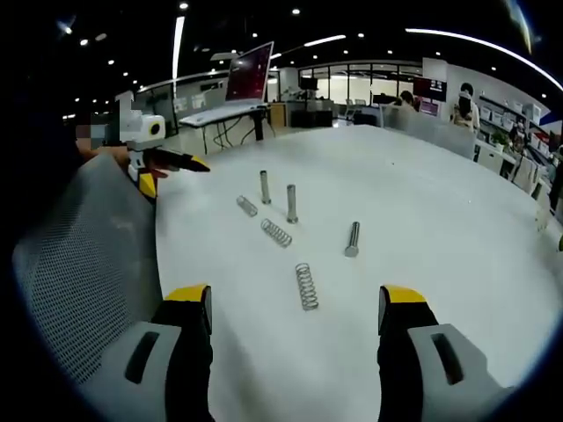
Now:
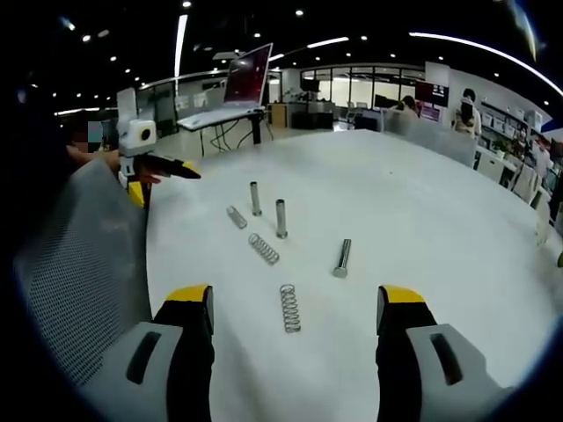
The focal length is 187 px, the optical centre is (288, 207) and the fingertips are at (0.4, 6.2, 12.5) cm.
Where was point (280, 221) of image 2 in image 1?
[290, 206]
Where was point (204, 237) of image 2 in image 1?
[216, 226]
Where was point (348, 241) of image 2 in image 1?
[357, 224]
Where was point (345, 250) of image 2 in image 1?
[354, 231]
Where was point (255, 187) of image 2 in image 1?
[265, 176]
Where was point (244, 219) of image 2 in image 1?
[254, 207]
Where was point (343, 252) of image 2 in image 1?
[353, 234]
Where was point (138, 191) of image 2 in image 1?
[150, 182]
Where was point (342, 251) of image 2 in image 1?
[352, 232]
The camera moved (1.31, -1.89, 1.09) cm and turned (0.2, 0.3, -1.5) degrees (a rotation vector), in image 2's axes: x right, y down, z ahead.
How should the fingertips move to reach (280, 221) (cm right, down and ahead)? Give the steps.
Match in image 1: (290, 206)
Lens distortion: small
Without the rotation = (290, 206) rotated by (-0.2, -0.3, 1.5) degrees = (289, 207)
Disparity in y = 207 - 221 = -14 px
Pixels from centre = 207 - 207 = 0 px
Depth = (focal length * move down - pixels from centre * move ahead) / disparity = (187 * (-1.89) - 0 * 1.09) / (-14) = (-353.43 - 0) / (-14) = -353.43 / (-14) = 25.2 cm
Right of the camera = (x - centre x) * depth / focal length = (280 - 288) * 25.2 / 187 = -1.1 cm
Down from the camera = (y - centre y) * depth / focal length = (221 - 207) * 25.2 / 187 = 1.9 cm
From the fingertips = (right, down, depth) - fingertips = (-1.1, 1.9, 25.2) - (0.4, 6.2, 12.5) = (-1.5, -4.3, 12.7) cm
Between the fingers? no
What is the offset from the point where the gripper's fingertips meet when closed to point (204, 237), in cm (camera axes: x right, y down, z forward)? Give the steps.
Match in image 1: (216, 226)
Lens distortion: too large to triangulate
Estimated depth ~ 26.5 cm
Right of the camera ~ -13.0 cm
Down from the camera ~ 4.7 cm
From the fingertips = (right, down, depth) - fingertips = (-13.0, 4.7, 26.5) - (0.4, 6.2, 12.5) = (-13.4, -1.5, 14.0) cm
Between the fingers? no
